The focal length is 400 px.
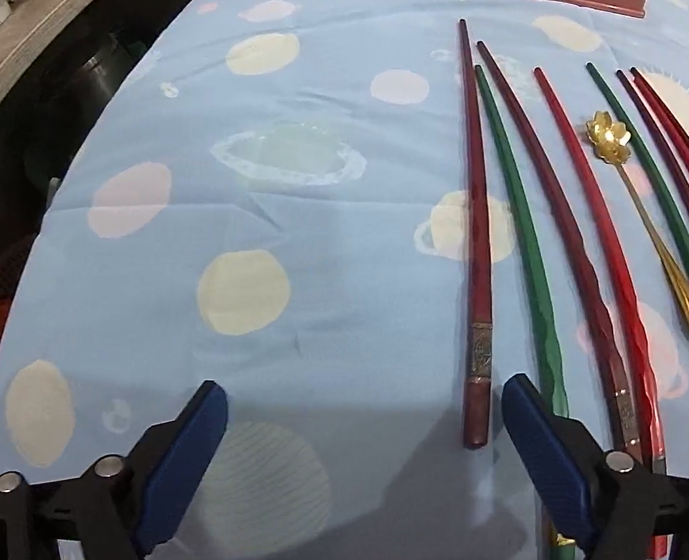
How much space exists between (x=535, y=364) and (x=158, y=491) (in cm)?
11.6

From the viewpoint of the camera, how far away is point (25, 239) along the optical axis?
1.292ft

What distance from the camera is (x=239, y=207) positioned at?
0.160 metres

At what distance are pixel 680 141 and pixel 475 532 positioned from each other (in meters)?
0.218

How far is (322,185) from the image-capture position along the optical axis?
16.1 centimetres

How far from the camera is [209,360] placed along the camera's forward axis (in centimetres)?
13.3

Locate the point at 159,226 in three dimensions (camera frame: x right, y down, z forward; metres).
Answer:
(-0.080, -0.023, 0.160)

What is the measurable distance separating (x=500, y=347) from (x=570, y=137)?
0.363ft

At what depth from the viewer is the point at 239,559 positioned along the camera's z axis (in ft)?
0.337

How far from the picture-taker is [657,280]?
0.127 m

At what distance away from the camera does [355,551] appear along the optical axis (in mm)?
102

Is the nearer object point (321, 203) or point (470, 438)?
point (470, 438)

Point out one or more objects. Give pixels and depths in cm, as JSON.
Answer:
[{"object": "red chopstick", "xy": [597, 212], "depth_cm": 14.2}, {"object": "green chopstick", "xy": [525, 252], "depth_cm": 13.9}]

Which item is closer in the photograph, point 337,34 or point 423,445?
point 423,445

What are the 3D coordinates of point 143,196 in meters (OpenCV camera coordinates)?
(-0.095, -0.038, 0.170)

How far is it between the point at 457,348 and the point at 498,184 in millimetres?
73

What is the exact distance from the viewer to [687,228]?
136 mm

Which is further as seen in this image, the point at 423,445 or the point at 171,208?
the point at 171,208
